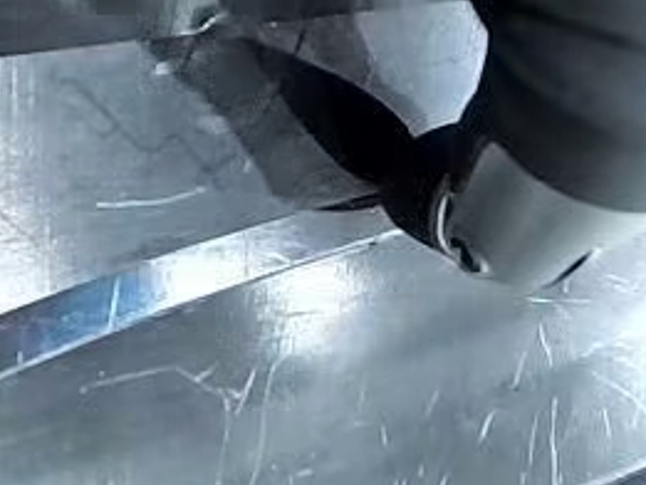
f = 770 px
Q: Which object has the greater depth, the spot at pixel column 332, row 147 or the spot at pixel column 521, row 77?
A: The spot at pixel column 332, row 147, it's more distant.
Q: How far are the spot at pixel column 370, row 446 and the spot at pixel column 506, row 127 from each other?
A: 7.6 cm
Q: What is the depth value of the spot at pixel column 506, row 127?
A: It's roughly 8.1 cm from the lens.
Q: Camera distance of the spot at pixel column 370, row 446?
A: Around 14.0 cm.
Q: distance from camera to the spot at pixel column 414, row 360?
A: It's roughly 13.9 cm from the lens.
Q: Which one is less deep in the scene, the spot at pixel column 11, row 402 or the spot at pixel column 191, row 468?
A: The spot at pixel column 11, row 402, it seems.
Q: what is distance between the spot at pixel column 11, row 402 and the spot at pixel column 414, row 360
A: Roughly 6.9 cm.
